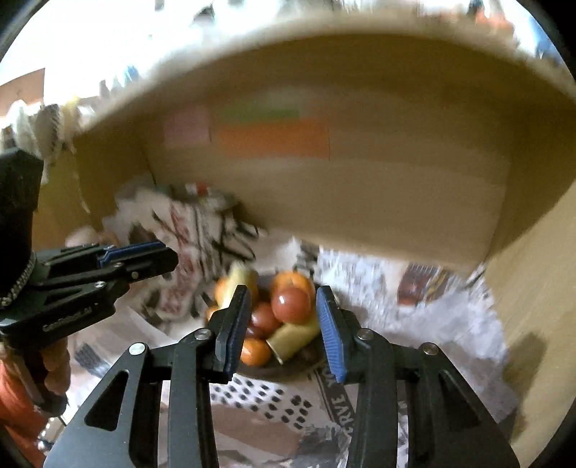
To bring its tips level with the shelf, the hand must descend 6.5 inches.
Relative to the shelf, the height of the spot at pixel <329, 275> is 0.0 inches.
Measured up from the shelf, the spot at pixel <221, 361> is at 7.6 inches.
